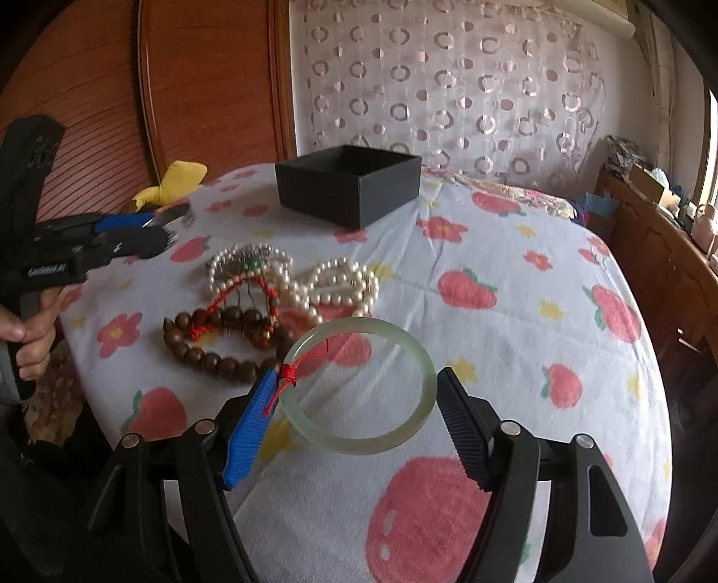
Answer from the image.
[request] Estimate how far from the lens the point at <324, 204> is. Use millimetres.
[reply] 273 mm
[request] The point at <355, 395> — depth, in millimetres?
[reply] 144 mm
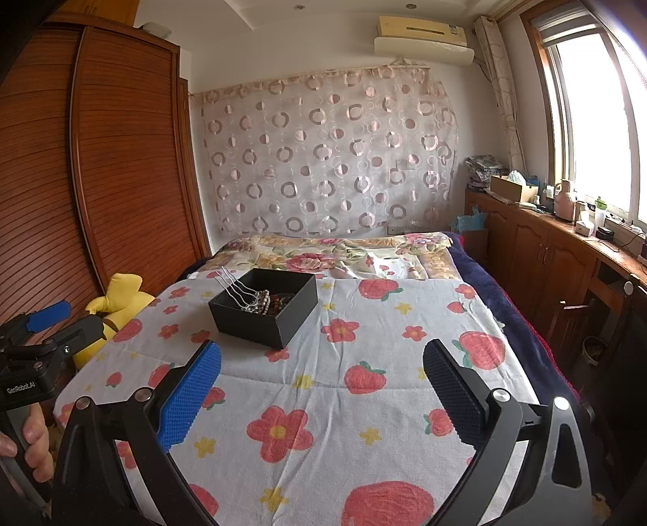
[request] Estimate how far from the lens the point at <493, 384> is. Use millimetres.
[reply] 224 mm
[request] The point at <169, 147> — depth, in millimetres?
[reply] 1024 mm
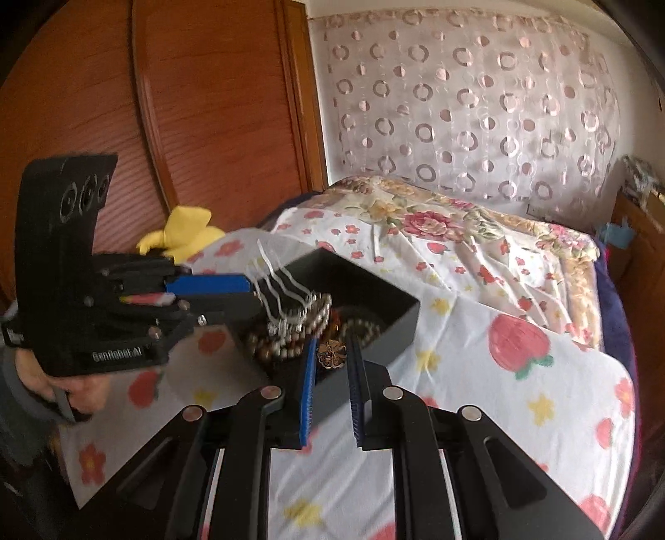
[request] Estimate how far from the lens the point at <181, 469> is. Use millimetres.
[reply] 42 mm
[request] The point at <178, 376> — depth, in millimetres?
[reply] 219 mm
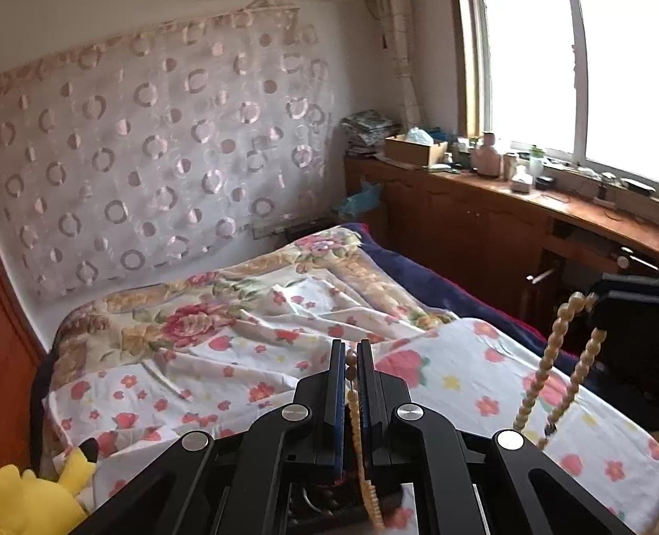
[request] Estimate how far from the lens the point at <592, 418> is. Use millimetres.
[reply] 298 mm
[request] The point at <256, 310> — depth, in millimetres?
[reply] 1068 mm
